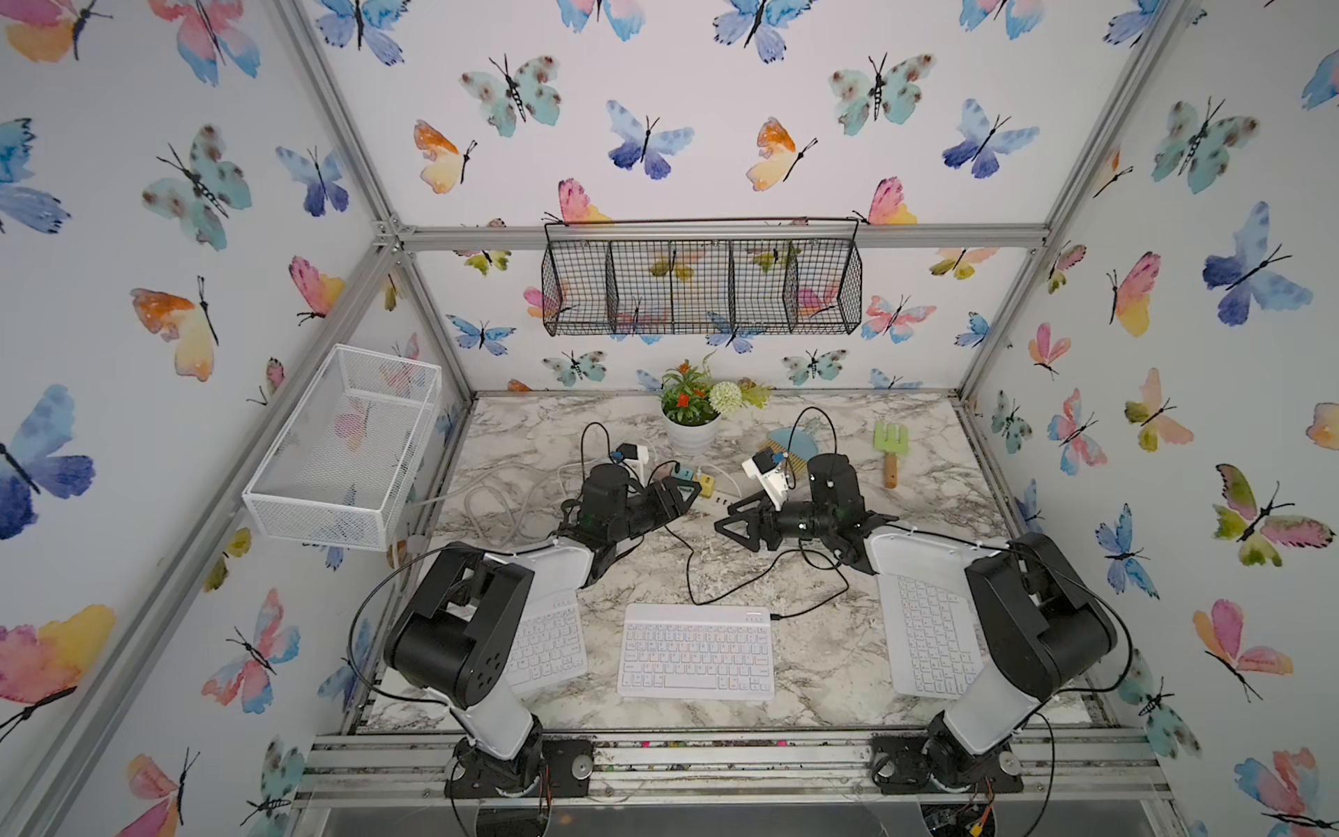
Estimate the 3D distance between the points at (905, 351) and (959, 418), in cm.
20.9
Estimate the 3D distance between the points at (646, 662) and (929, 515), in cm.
60.7
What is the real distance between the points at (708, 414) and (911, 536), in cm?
52.6
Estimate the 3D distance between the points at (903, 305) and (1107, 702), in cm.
78.9
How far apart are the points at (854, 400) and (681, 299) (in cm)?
48.3
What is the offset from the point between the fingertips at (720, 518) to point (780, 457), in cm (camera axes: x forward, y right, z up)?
-6.7, 8.6, 10.1
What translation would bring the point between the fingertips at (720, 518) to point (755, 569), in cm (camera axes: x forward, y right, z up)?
9.7, 6.9, -10.6
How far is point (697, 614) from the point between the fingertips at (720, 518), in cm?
17.7
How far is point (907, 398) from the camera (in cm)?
123.3
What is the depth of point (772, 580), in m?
0.94
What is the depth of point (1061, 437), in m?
0.96
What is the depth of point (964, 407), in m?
1.27
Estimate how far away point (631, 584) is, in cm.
93.7
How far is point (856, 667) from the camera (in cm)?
85.0
